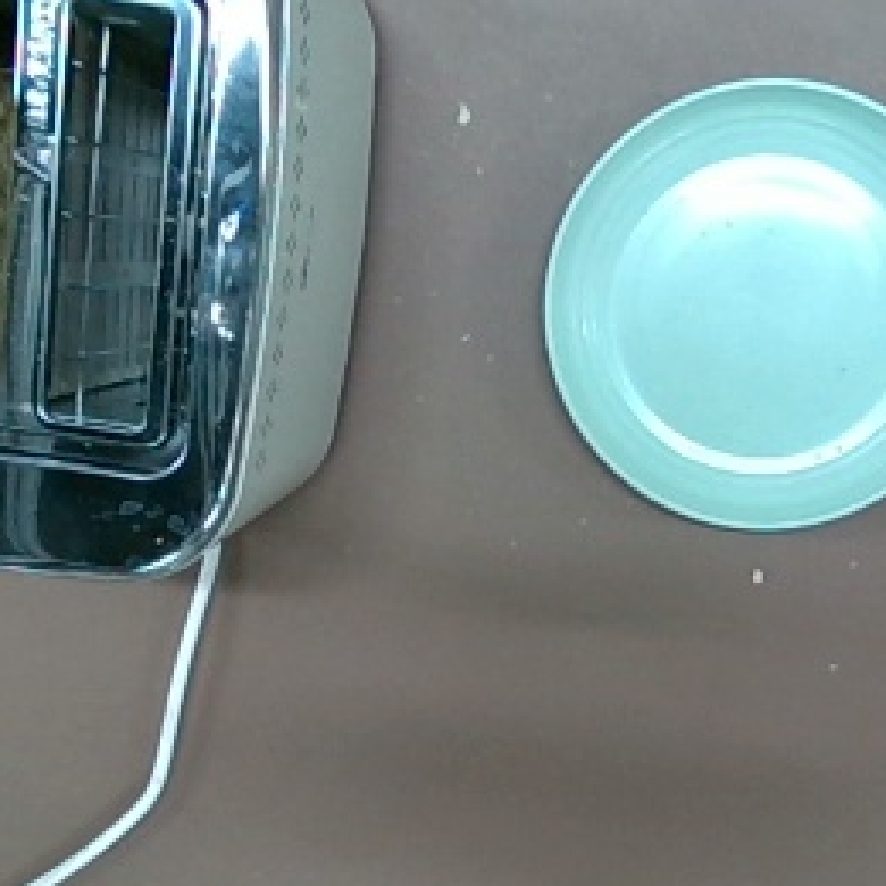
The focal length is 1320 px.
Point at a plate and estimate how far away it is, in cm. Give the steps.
Position in the image: (771, 274)
Edge pixels: (770, 80), (770, 529)
Size in pixels = 529 - 80 = 449 px
Real size ≈ 19.9 cm
Distance from the camera = focal length · real size / size in pixels = 1320 · 19.9 / 449 = 58.5 cm
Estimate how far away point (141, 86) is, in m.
0.45
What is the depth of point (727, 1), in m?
0.58
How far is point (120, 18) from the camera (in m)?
0.43
